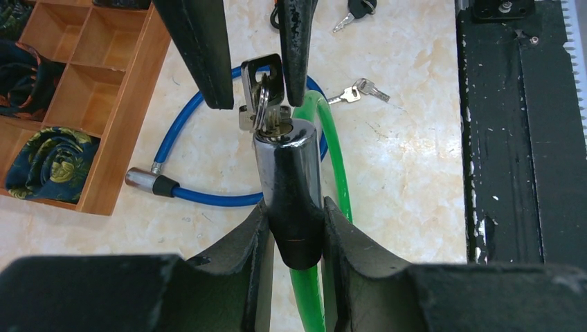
What distance separates the spot at (352,99) from the spot at (19,219) in inches? Format: JSON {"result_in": 17.6}
does the spot at (347,71) exceed 30 in in distance from the camera
Format: JSON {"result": false}
How far is the spot at (181,207) from me, looking through this camera in inches? Format: JSON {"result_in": 14.0}
Can you estimate how far the spot at (509,76) is from the spot at (181,207) in inches? Format: JSON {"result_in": 16.4}
What's the range from the camera to the spot at (436,86) in inches? Format: JSON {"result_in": 14.1}
How far off is the spot at (19,219) from whoever took this picture in inches? Format: JSON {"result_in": 14.8}
